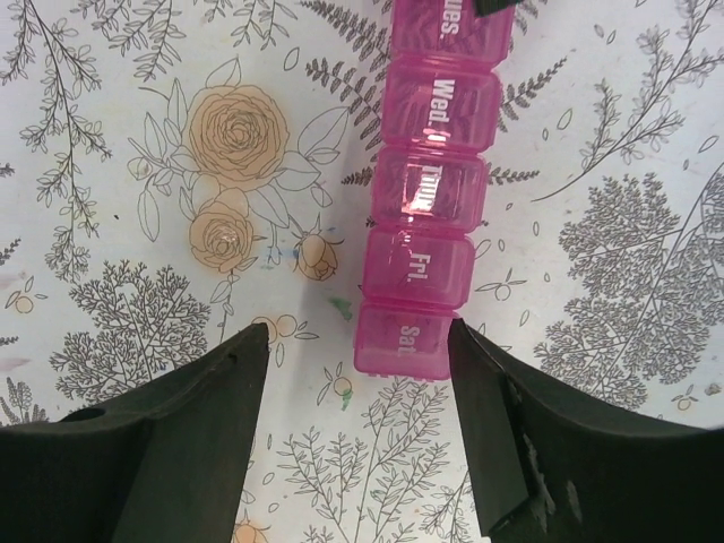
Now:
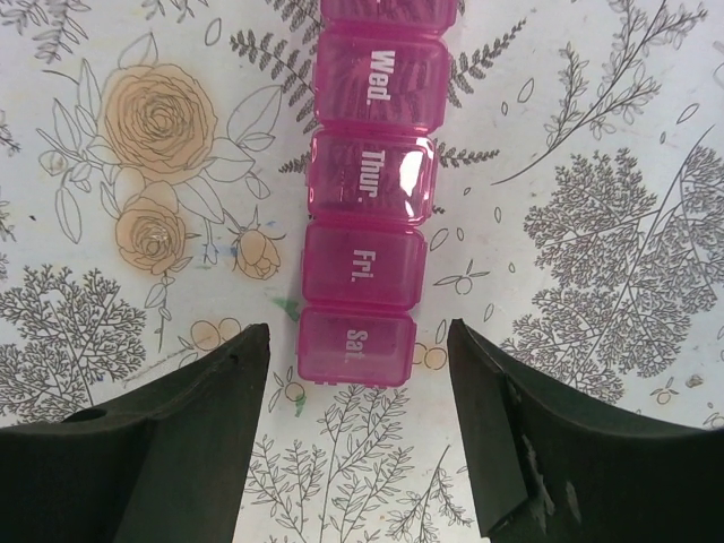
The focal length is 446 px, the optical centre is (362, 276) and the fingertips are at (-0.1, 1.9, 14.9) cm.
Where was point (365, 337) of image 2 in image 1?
[417, 332]
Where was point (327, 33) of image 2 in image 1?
[395, 63]
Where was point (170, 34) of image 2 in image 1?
[253, 59]
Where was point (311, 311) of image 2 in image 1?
[370, 308]
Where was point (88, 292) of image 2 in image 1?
[160, 286]
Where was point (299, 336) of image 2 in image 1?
[356, 331]
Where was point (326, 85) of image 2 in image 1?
[391, 107]
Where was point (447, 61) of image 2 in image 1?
[498, 90]
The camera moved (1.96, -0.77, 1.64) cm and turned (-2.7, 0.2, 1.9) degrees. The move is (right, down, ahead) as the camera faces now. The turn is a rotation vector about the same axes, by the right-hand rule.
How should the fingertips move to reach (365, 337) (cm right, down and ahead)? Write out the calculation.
In image 1: (417, 332)
Lens distortion: small
Without the rotation = (417, 332) rotated by (2.7, -0.2, -1.9) degrees = (417, 309)
Parallax in x = 417 - 365 = 52 px
Pixels from centre = 417 - 362 = 55 px
Depth = (focal length * move right - pixels from centre * move ahead) / parallax = (446 * 1.96 - 55 * 1.64) / 52 = (874.16 - 90.2) / 52 = 783.96 / 52 = 15.1 cm
Right of the camera = (x - centre x) * depth / focal length = (365 - 362) * 15.1 / 446 = 0.1 cm
Down from the camera = (y - centre y) * depth / focal length = (337 - 276) * 15.1 / 446 = 2.1 cm
Offset = (right, down, depth) - fingertips = (0.1, 2.1, 15.1) - (-0.1, 1.9, 14.9) = (0.2, 0.2, 0.2) cm
If I closed now, would that point be between the fingertips? yes
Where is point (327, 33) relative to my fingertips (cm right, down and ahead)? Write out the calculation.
In image 1: (395, 63)
Lens distortion: small
Without the rotation = (395, 63) rotated by (2.7, -0.2, -1.9) degrees = (387, 36)
Parallax in x = 387 - 327 = 60 px
Pixels from centre = 387 - 362 = 25 px
Depth = (focal length * move right - pixels from centre * move ahead) / parallax = (446 * 1.96 - 25 * 1.64) / 60 = (874.16 - 41) / 60 = 833.16 / 60 = 13.9 cm
Right of the camera = (x - centre x) * depth / focal length = (327 - 362) * 13.9 / 446 = -1.1 cm
Down from the camera = (y - centre y) * depth / focal length = (33 - 276) * 13.9 / 446 = -7.6 cm
Offset = (right, down, depth) - fingertips = (-1.1, -7.6, 13.9) - (-0.1, 1.9, 14.9) = (-1.0, -9.5, -1.0) cm
If I closed now, would that point be between the fingertips? no
